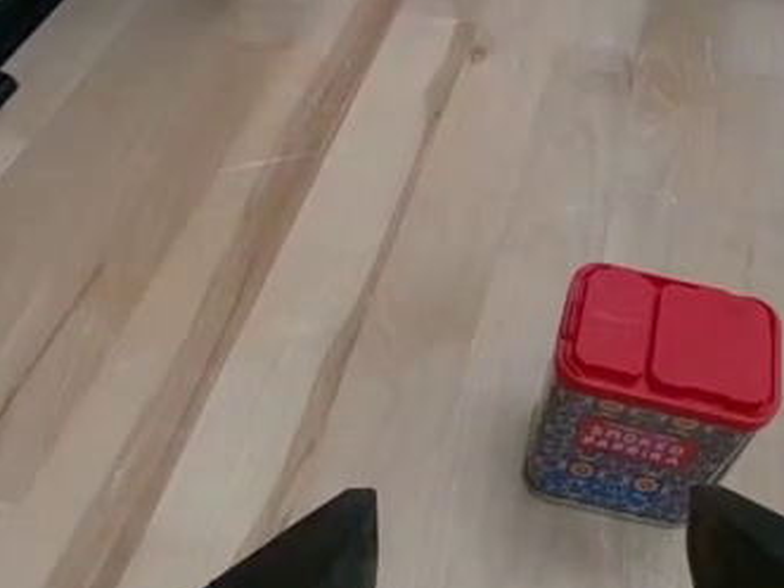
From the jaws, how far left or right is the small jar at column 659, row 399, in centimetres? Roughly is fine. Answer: 5 centimetres right
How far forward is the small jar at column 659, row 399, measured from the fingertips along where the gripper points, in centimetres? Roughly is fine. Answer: 11 centimetres
